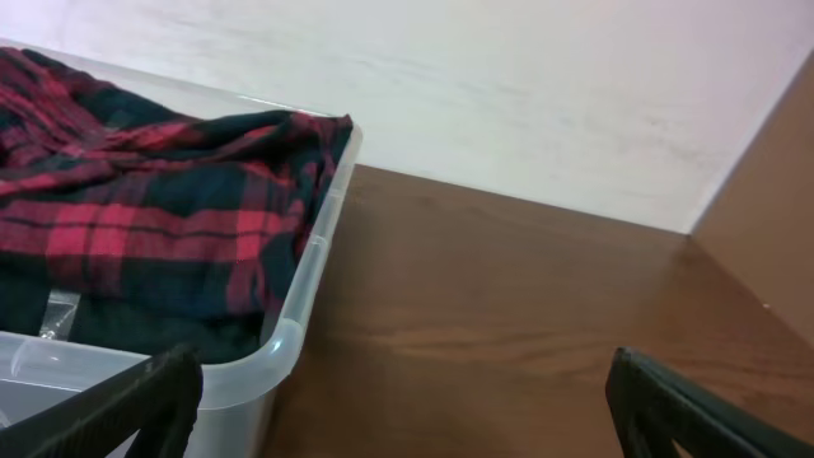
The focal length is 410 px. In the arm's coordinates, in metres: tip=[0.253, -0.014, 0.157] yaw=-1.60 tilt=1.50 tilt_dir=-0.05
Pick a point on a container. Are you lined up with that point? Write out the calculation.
Container: pixel (299, 318)
Spot straight below the gripper: below the picture
Offset right in the picture ≈ -0.033 m
Offset up in the picture ≈ 0.051 m
Picture right, in the arm's axes = (cos(yaw), sin(yaw)) = (cos(-1.60), sin(-1.60)) = (-0.029, -1.000)
Picture up, in the arm's axes = (-sin(yaw), cos(yaw)) = (1.000, -0.029)
Move = offset right · picture right + offset up · picture up = -0.033 · (-0.029, -1.000) + 0.051 · (1.000, -0.029) = (0.052, 0.032) m
Target = tip + move = (0.253, -0.014) + (0.052, 0.032) = (0.305, 0.018) m
Length of the move = √(0.052² + 0.032²) = 0.061 m
Lined up (within 0.02 m)? 0.061 ≥ 0.02, so no
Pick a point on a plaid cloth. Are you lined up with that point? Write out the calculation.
Plaid cloth: pixel (154, 215)
Spot straight below the gripper: below the picture
Offset right in the picture ≈ -0.117 m
Offset up in the picture ≈ 0.112 m
Picture right, in the arm's axes = (cos(yaw), sin(yaw)) = (cos(-1.60), sin(-1.60)) = (-0.029, -1.000)
Picture up, in the arm's axes = (-sin(yaw), cos(yaw)) = (1.000, -0.029)
Move = offset right · picture right + offset up · picture up = -0.117 · (-0.029, -1.000) + 0.112 · (1.000, -0.029) = (0.115, 0.114) m
Target = tip + move = (0.253, -0.014) + (0.115, 0.114) = (0.368, 0.100) m
Length of the move = √(0.115² + 0.114²) = 0.162 m
Lined up (within 0.02 m)? 0.162 ≥ 0.02, so no
